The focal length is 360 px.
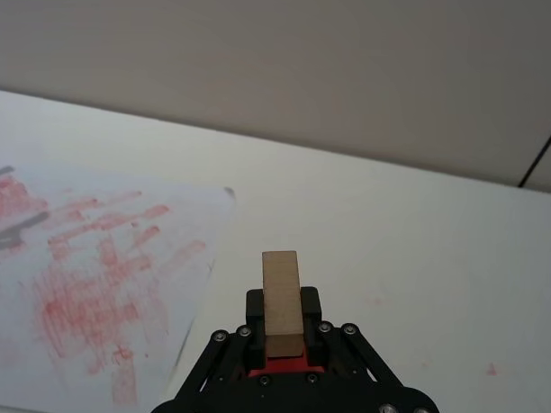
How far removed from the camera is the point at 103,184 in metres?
0.331

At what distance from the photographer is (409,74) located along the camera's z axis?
0.334m

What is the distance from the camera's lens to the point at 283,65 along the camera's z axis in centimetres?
35.2

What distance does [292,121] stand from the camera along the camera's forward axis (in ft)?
1.282

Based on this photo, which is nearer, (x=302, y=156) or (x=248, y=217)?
(x=248, y=217)

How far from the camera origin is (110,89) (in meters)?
0.409

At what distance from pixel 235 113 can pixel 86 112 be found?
0.587ft

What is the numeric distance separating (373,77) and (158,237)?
0.249 metres

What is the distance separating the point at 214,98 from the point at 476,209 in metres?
0.296

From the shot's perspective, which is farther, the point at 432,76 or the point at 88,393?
the point at 432,76

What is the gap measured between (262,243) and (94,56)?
0.285 metres

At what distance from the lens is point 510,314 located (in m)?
0.266

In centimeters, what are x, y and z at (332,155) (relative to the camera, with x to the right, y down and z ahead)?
(6.3, -5.7, 39.2)

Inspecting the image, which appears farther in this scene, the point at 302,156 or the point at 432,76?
the point at 302,156

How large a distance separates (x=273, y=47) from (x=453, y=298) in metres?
0.275

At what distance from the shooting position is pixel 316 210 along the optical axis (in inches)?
13.03

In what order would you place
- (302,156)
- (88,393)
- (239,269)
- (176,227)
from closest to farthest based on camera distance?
(88,393) → (239,269) → (176,227) → (302,156)

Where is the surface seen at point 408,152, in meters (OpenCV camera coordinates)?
(0.146, -0.059, 0.388)

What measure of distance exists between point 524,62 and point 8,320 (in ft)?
1.474

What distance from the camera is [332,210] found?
333 mm

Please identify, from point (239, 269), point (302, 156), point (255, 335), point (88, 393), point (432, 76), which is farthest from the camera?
point (302, 156)

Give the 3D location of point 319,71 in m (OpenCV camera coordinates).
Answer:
(0.043, -0.134, 0.349)

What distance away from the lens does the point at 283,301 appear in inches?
6.32
